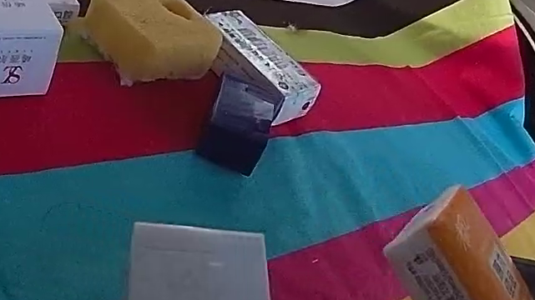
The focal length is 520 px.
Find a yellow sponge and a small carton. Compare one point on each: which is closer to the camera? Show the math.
Yellow sponge: at (138, 24), depth ≈ 23.1 cm
Small carton: at (3, 39), depth ≈ 18.6 cm
Comparison: 18.6 < 23.1
Closer: small carton
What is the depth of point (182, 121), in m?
0.244
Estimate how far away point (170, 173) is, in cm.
21.9
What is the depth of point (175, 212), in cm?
20.5
